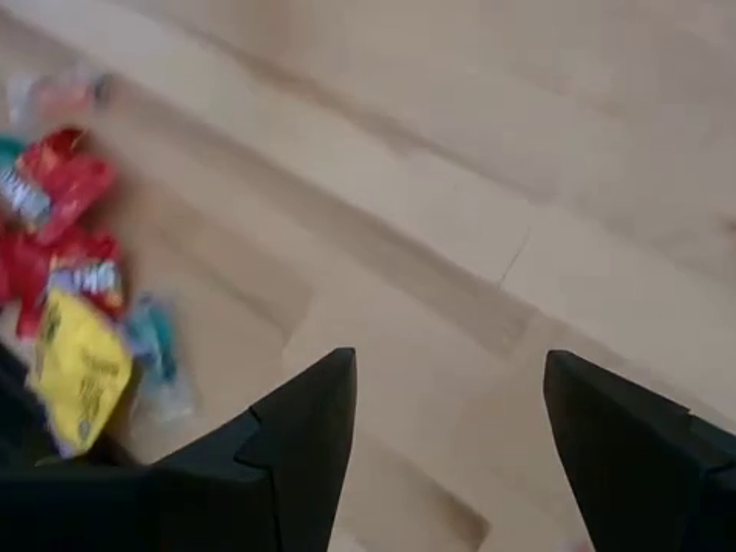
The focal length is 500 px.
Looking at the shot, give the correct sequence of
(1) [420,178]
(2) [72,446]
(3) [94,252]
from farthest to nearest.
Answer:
(3) [94,252]
(2) [72,446]
(1) [420,178]

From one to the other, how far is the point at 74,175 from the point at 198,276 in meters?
0.093

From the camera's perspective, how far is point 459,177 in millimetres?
243

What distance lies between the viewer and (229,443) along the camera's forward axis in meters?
0.065

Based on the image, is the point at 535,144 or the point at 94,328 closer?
the point at 535,144

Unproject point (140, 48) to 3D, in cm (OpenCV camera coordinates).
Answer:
(-14.4, -14.5, 32.6)

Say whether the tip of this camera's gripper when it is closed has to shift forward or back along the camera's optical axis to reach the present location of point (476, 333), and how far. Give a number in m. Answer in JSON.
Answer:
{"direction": "forward", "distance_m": 0.122}

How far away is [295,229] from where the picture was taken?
270mm

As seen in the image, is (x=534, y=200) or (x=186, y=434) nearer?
(x=534, y=200)

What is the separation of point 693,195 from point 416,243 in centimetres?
12.6

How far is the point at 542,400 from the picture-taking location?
215mm

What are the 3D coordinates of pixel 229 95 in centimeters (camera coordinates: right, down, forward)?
(-8.1, -10.6, 29.8)

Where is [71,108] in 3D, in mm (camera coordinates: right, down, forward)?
(-193, -110, 339)

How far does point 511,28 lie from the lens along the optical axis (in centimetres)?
24.4

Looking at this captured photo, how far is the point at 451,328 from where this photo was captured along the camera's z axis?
0.234 meters

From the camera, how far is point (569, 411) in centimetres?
9.0

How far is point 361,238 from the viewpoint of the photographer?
257mm

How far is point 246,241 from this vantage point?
0.280 meters

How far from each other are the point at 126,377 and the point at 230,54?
0.634 ft

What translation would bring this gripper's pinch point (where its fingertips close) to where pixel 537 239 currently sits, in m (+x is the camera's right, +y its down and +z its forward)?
(0.060, -0.036, 0.118)

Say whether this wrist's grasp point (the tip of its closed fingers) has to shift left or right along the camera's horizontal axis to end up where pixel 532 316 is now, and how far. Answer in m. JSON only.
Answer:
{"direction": "right", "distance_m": 0.057}

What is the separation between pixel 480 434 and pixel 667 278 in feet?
0.352

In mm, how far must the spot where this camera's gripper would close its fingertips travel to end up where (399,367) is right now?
135

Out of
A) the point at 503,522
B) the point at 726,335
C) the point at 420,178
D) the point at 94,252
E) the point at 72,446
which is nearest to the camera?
the point at 726,335

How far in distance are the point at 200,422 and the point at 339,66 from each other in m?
0.208

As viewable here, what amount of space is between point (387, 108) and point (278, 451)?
0.751 feet

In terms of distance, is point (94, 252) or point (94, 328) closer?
point (94, 328)
